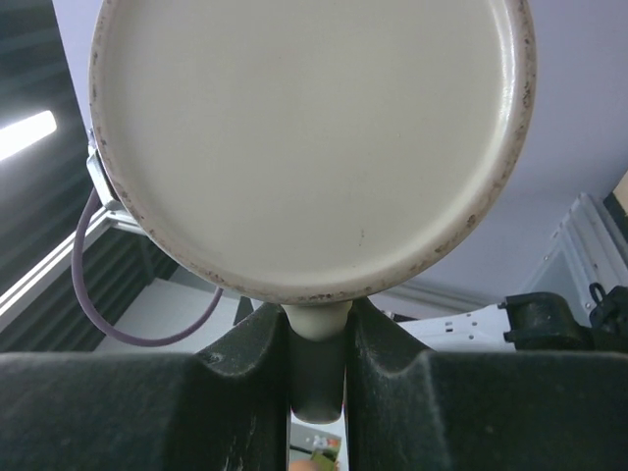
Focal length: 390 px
Q: Say how far the surface at (465, 57) is from the surface at (387, 53).
A: about 17 mm
Q: So how far away from us is the surface at (298, 348) in this picture?
A: about 102 mm
Q: how far between the surface at (440, 339) and the surface at (298, 348)
A: about 389 mm
